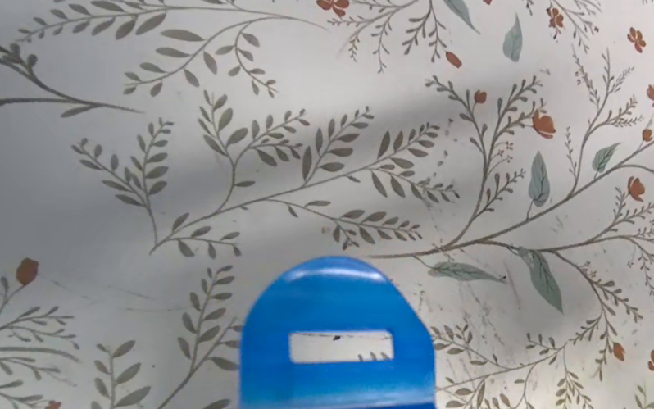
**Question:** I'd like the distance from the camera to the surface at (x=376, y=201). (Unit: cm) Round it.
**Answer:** 27 cm

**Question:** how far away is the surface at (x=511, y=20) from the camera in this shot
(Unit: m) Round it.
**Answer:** 0.33 m

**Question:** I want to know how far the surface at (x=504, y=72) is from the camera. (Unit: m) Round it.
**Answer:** 0.31 m

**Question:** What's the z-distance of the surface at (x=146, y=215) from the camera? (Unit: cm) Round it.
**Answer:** 24 cm

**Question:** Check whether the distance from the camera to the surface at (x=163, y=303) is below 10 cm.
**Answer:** No

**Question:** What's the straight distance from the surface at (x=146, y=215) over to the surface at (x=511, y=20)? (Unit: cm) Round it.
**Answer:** 22 cm

